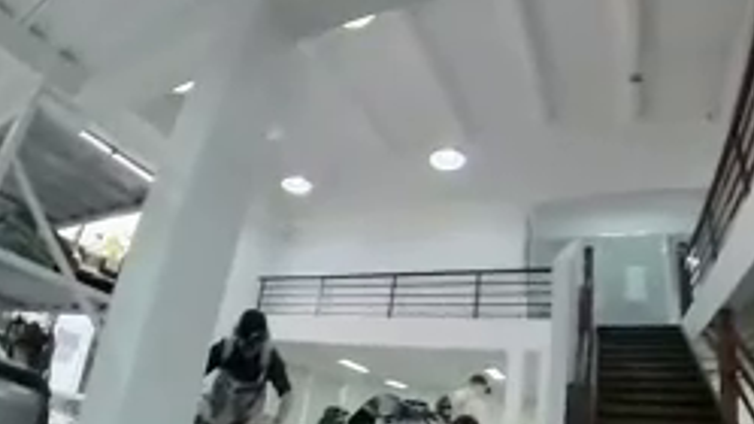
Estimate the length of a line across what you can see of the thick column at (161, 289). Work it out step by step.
Real size ≈ 30.1 cm
Opposite edges: (120, 279), (220, 305)
Size in pixels = √((220 - 120)² + (305 - 279)²) = 103 px
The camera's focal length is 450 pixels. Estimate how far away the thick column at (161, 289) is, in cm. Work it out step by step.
Depth = focal length × real size / size in pixels = 450 × 30.1 / 103 = 131.5 cm
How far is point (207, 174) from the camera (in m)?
1.33
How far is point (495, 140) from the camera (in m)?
6.37
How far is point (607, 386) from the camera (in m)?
4.04
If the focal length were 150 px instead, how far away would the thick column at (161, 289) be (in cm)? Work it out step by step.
Depth = focal length × real size / size in pixels = 150 × 30.1 / 103 = 43.8 cm
